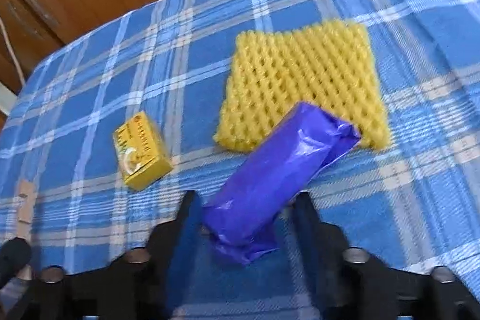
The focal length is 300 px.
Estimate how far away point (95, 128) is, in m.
0.215
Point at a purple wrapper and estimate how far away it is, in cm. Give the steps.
Location: (309, 139)
Edges: (220, 253), (328, 112)
Size in the image = √((328 − 220)² + (253 − 112)²) = 178 px
True size ≈ 7.1 cm
Depth = focal length × true size ÷ size in the image = 300 × 7.1 ÷ 178 = 12.0 cm
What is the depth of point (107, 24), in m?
0.320
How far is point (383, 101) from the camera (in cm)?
14.0
